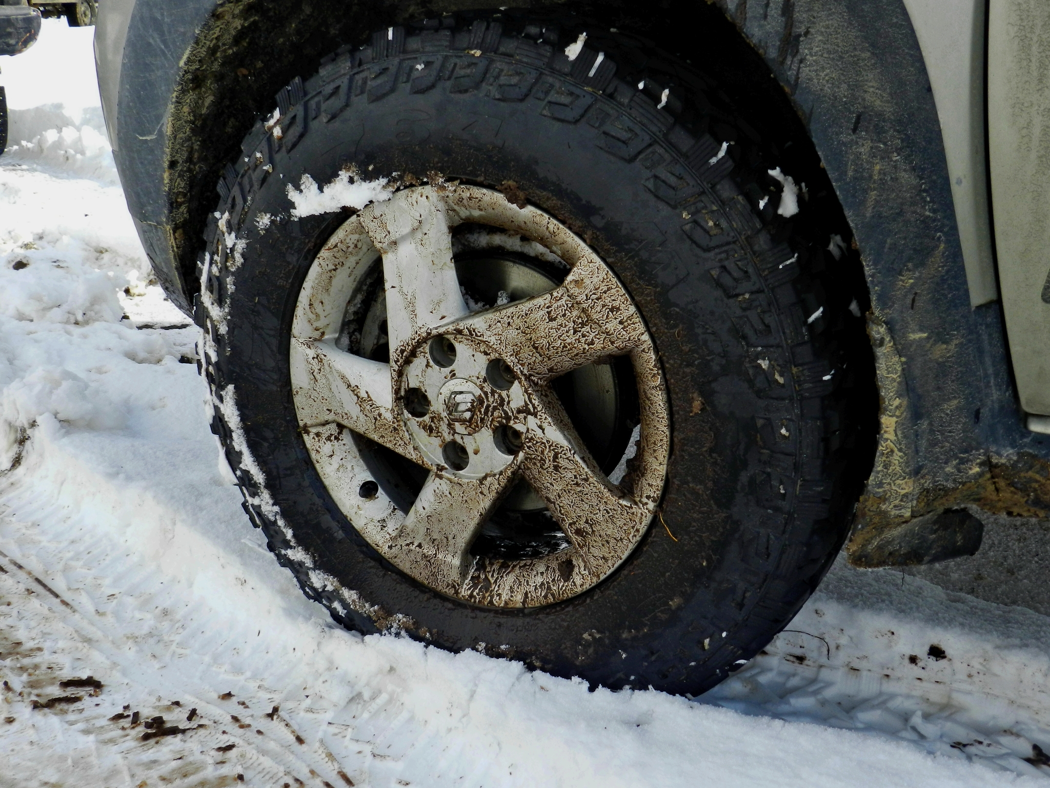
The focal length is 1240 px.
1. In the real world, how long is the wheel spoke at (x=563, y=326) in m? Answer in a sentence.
The estimate for the length of the wheel spoke at (x=563, y=326) is 0.17 m.
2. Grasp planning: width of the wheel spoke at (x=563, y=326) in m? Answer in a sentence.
The width across the wheel spoke at (x=563, y=326) works out to 0.08 m.
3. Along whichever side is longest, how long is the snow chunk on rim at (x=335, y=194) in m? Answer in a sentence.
In real life, the snow chunk on rim at (x=335, y=194) is about 0.10 m long.
